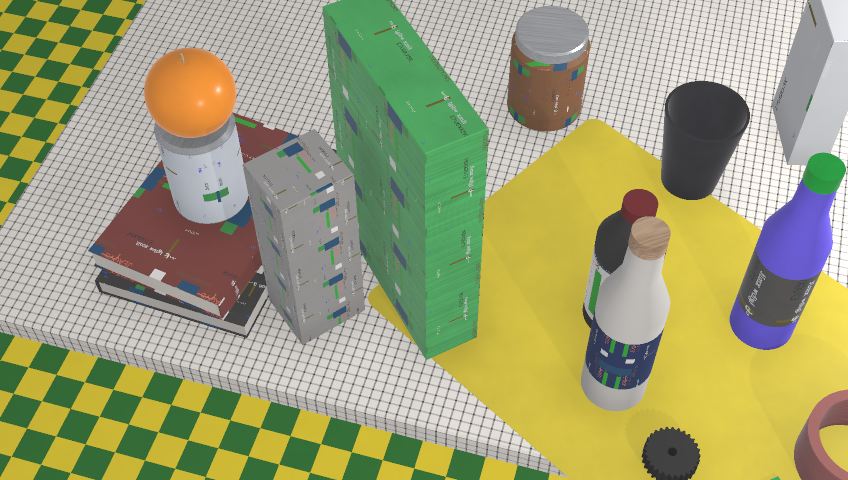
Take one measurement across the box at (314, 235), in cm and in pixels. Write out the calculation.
Physical size ≈ 9.3 cm
Edge pixels: (259, 246), (357, 227)
Size in pixels = √((357 − 259)² + (246 − 227)²) = 100 px
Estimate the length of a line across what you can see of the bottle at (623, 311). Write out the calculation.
Physical size ≈ 5.8 cm
Edge pixels: (596, 303), (664, 323)
Size in pixels = √((664 − 596)² + (323 − 303)²) = 71 px
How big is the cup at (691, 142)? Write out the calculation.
Physical size ≈ 12.0 cm
Edge pixels: (668, 190), (720, 84)
Size in pixels = √((720 − 668)² + (190 − 84)²) = 118 px
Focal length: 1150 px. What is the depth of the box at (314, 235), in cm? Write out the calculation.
Distance = focal length × physical size ÷ size in pixels = 1150 × 9.3 ÷ 100 = 107.0 cm
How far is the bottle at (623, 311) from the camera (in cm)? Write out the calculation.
Distance = focal length × physical size ÷ size in pixels = 1150 × 5.8 ÷ 71 = 93.9 cm
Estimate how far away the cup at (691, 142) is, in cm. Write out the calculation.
Distance = focal length × physical size ÷ size in pixels = 1150 × 12.0 ÷ 118 = 116.9 cm
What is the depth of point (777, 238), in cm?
98.3
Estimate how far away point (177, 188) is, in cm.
109.1
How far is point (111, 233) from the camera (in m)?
1.122
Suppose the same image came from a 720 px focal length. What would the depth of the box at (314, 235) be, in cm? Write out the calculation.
Distance = focal length × physical size ÷ size in pixels = 720 × 9.3 ÷ 100 = 67.0 cm
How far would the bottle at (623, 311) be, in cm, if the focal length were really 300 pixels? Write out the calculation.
Distance = focal length × physical size ÷ size in pixels = 300 × 5.8 ÷ 71 = 24.5 cm
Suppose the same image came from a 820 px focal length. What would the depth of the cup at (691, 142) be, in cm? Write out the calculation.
Distance = focal length × physical size ÷ size in pixels = 820 × 12.0 ÷ 118 = 83.4 cm
